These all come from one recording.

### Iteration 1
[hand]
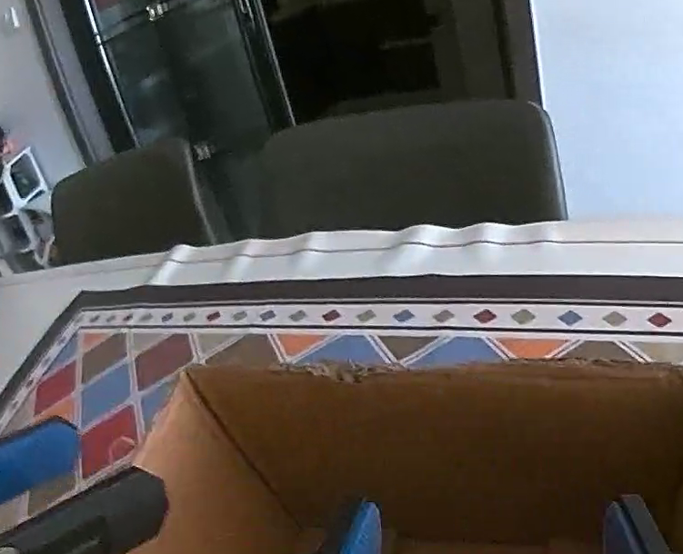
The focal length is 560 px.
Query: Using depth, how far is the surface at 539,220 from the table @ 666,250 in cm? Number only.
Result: 14.6
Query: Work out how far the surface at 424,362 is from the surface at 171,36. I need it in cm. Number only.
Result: 157.2

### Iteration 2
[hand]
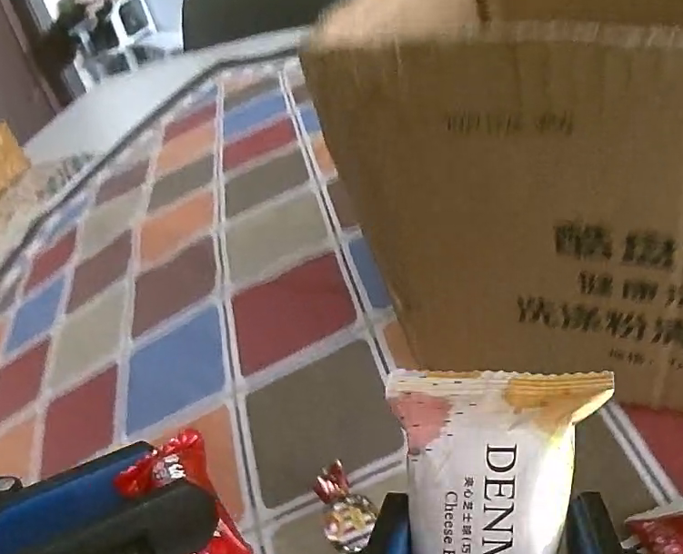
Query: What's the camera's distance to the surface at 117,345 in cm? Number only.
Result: 34.4
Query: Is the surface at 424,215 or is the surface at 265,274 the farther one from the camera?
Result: surface at 265,274
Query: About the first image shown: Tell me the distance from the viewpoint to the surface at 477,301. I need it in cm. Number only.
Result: 47.6
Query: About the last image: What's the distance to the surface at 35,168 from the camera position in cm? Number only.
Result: 78.8

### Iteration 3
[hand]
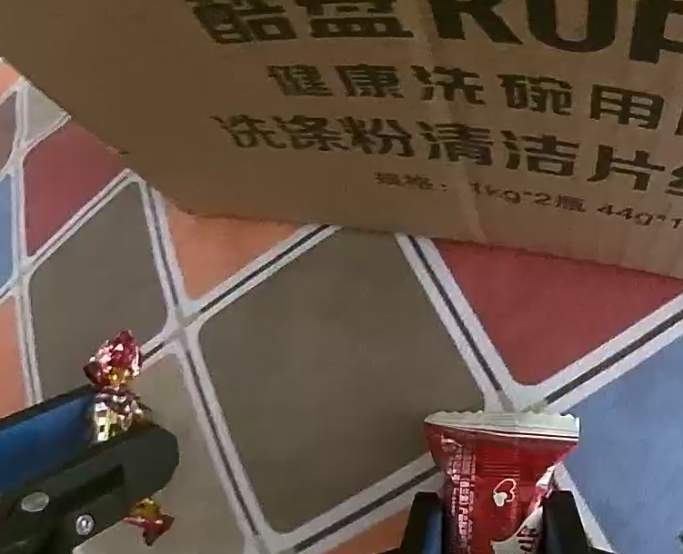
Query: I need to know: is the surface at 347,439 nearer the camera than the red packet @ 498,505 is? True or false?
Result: False.

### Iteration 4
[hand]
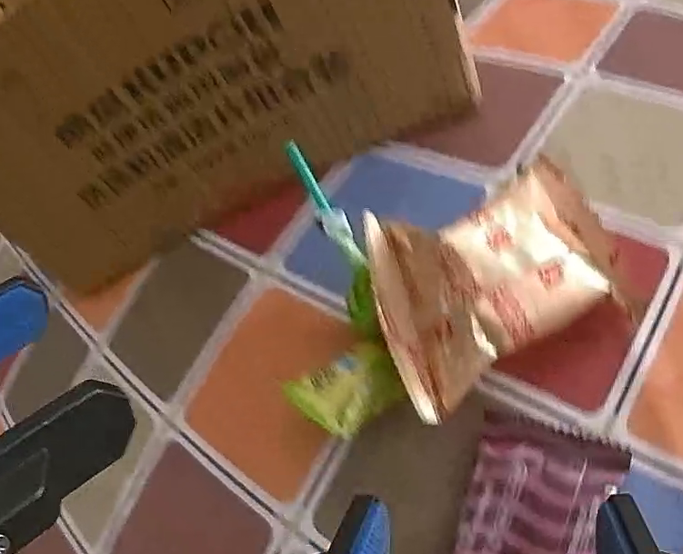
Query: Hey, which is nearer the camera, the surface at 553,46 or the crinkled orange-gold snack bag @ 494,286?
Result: crinkled orange-gold snack bag @ 494,286
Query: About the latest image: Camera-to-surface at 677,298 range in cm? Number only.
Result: 15.8
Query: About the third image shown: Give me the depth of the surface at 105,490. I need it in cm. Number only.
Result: 11.5

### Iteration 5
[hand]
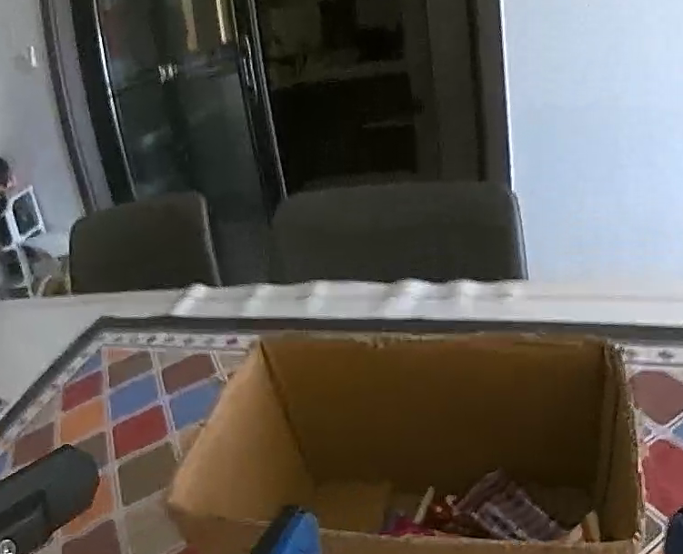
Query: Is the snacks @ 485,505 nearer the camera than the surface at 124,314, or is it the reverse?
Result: snacks @ 485,505
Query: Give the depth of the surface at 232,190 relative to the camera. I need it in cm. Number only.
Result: 189.0
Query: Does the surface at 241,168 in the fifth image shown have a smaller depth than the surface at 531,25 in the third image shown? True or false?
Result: False.
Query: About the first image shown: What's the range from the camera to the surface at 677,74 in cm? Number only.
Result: 101.9
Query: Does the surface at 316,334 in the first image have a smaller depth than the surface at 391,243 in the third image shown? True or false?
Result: False.
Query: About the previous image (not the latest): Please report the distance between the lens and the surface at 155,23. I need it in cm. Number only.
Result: 18.3
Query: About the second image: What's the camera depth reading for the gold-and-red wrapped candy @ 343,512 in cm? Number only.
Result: 18.8
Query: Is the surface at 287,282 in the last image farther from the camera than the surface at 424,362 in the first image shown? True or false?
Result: True.
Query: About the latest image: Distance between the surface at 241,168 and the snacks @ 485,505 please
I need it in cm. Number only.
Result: 163.9
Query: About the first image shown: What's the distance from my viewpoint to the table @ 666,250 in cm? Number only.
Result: 45.6
